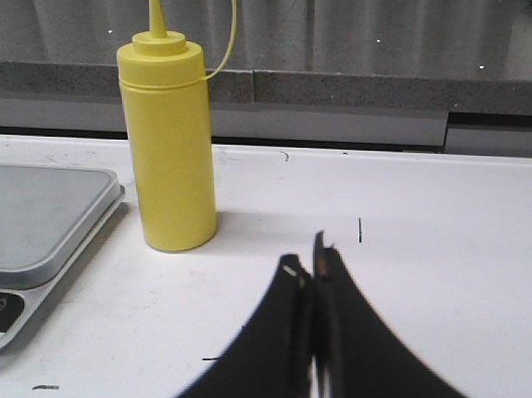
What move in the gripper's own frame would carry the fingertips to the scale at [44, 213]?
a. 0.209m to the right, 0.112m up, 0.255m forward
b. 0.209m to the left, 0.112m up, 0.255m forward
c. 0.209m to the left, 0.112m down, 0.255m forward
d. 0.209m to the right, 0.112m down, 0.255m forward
c.

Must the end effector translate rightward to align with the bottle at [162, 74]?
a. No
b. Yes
a.

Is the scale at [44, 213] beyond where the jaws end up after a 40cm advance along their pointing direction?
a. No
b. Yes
a.

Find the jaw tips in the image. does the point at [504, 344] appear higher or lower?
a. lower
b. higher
a.

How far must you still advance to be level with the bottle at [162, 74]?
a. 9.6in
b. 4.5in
a.

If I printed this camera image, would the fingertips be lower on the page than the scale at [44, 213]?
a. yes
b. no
a.

